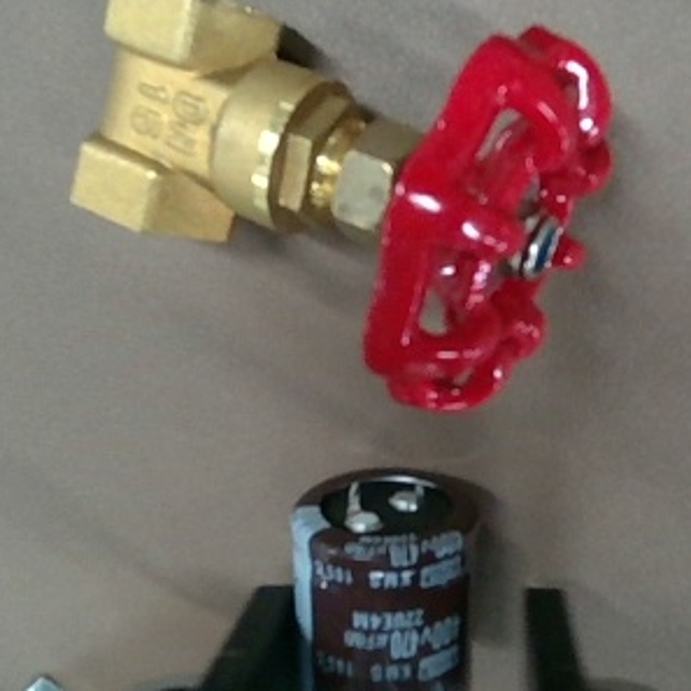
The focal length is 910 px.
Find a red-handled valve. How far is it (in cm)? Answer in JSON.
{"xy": [412, 205], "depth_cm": 9.8}
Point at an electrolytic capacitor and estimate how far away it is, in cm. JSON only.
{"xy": [389, 654], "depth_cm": 13.7}
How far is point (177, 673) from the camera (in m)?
0.18
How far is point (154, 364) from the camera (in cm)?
16.0
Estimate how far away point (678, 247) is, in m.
0.14
